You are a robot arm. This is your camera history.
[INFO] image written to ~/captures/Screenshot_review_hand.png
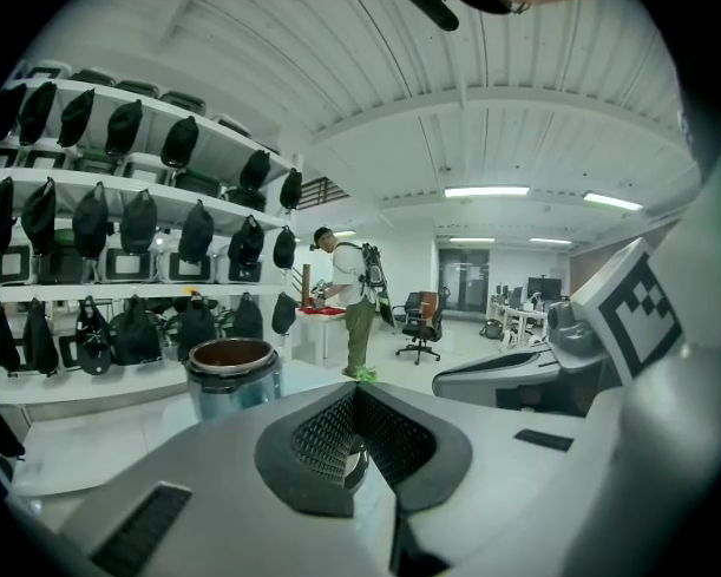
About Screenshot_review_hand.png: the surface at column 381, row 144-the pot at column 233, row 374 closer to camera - the pot at column 233, row 374
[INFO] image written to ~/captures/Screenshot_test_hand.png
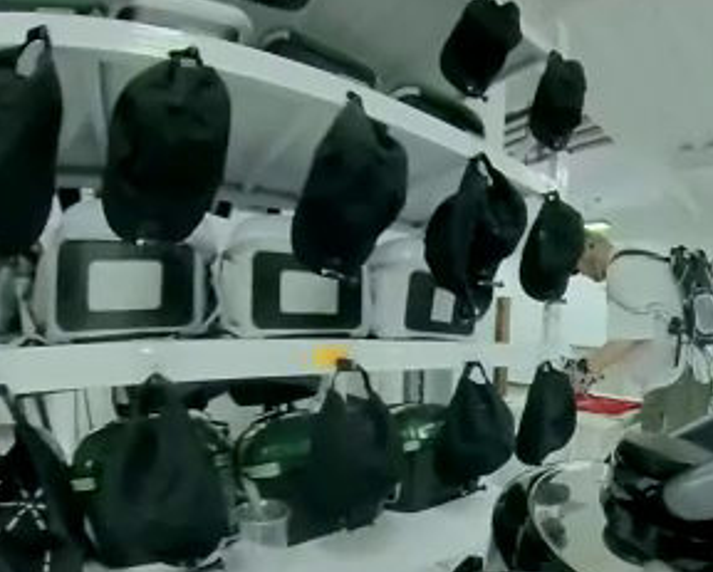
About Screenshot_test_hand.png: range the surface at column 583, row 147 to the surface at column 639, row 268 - 9 feet
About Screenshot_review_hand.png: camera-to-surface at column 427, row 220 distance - 13 feet
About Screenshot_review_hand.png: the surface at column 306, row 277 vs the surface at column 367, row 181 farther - the surface at column 306, row 277
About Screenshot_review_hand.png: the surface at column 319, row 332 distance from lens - 5 feet
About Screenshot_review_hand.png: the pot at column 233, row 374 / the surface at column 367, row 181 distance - 11 feet
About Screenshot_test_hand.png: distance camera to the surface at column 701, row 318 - 3 feet
